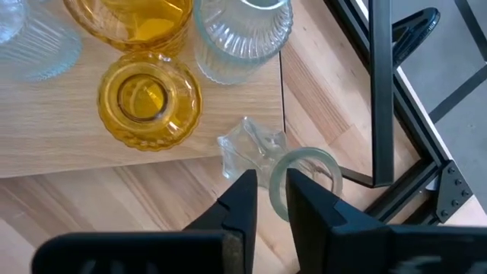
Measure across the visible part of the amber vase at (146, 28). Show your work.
Physical size: about 5.7 cm
Endpoints: (84, 28), (187, 28)
Size in the image = 187 - 84 = 103 px
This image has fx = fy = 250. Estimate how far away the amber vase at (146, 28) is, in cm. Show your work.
Distance = focal length * physical size / size in the image = 250 * 5.7 / 103 = 13.8 cm
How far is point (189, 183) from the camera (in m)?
0.27
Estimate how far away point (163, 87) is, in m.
0.13
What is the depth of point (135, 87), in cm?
12.8
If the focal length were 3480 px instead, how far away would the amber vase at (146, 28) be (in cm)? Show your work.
Distance = focal length * physical size / size in the image = 3480 * 5.7 / 103 = 192.6 cm
